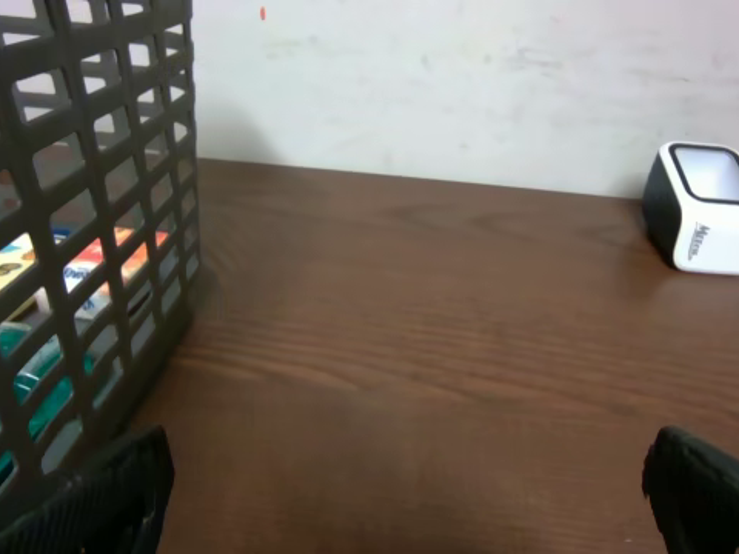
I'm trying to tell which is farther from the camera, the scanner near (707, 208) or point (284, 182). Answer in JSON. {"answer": "point (284, 182)"}
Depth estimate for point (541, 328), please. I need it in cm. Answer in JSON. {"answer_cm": 37}
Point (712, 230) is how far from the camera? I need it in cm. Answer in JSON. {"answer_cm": 42}
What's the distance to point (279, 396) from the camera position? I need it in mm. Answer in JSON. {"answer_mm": 314}
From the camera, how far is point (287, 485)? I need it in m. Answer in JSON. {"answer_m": 0.26}
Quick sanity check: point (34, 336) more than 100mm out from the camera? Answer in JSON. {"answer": true}
